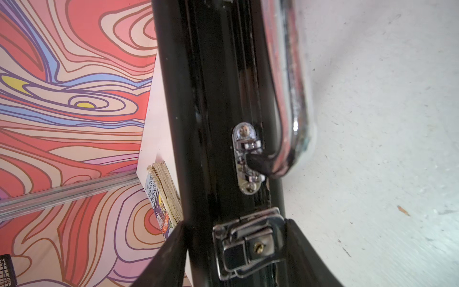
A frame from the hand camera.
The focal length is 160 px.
Input: In the left-right direction, how far is the latch @ [249, 239] from the fingers?
Output: Right 9mm
Input: Give the depth of the latch @ [249, 239] relative to the camera.
1: 76mm
2: 144mm
3: 40mm
4: 271mm
Output: 1
